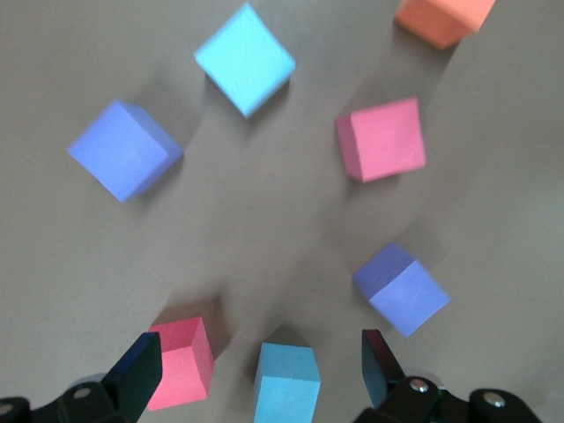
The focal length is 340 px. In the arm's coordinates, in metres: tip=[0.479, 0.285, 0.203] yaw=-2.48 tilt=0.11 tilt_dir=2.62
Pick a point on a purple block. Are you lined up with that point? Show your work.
Purple block: pixel (394, 282)
Going straight down, the gripper lands at: (263, 227)
Error right in the image ≈ 0.124 m
Error up in the image ≈ -0.044 m
Image right, in the arm's axes = (cos(yaw), sin(yaw)) = (cos(-2.48), sin(-2.48)) = (-0.789, -0.614)
Image up, in the arm's axes = (-sin(yaw), cos(yaw)) = (0.614, -0.789)
Move = error right × image right + error up × image up = 0.124 × (-0.789, -0.614) + (-0.044) × (0.614, -0.789) = (-0.125, -0.041) m
Target = tip + move = (0.479, 0.285) + (-0.125, -0.041) = (0.354, 0.244) m
Distance to move = √((-0.125)² + (-0.041)²) = 0.132 m
Lined up (within 0.02 m)? 0.132 ≥ 0.02, so no
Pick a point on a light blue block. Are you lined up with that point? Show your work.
Light blue block: pixel (243, 57)
Going straight down, the gripper lands at: (263, 227)
Error right in the image ≈ -0.012 m
Error up in the image ≈ 0.157 m
Image right, in the arm's axes = (cos(yaw), sin(yaw)) = (cos(-2.48), sin(-2.48)) = (-0.789, -0.614)
Image up, in the arm's axes = (-sin(yaw), cos(yaw)) = (0.614, -0.789)
Move = error right × image right + error up × image up = -0.012 × (-0.789, -0.614) + 0.157 × (0.614, -0.789) = (0.106, -0.117) m
Target = tip + move = (0.479, 0.285) + (0.106, -0.117) = (0.585, 0.168) m
Distance to move = √(0.106² + (-0.117)²) = 0.158 m
Lined up (within 0.02 m)? 0.158 ≥ 0.02, so no
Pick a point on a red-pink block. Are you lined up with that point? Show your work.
Red-pink block: pixel (381, 137)
Going straight down, the gripper lands at: (263, 227)
Error right in the image ≈ 0.104 m
Error up in the image ≈ 0.093 m
Image right, in the arm's axes = (cos(yaw), sin(yaw)) = (cos(-2.48), sin(-2.48)) = (-0.789, -0.614)
Image up, in the arm's axes = (-sin(yaw), cos(yaw)) = (0.614, -0.789)
Move = error right × image right + error up × image up = 0.104 × (-0.789, -0.614) + 0.093 × (0.614, -0.789) = (-0.025, -0.137) m
Target = tip + move = (0.479, 0.285) + (-0.025, -0.137) = (0.454, 0.148) m
Distance to move = √((-0.025)² + (-0.137)²) = 0.139 m
Lined up (within 0.02 m)? 0.139 ≥ 0.02, so no
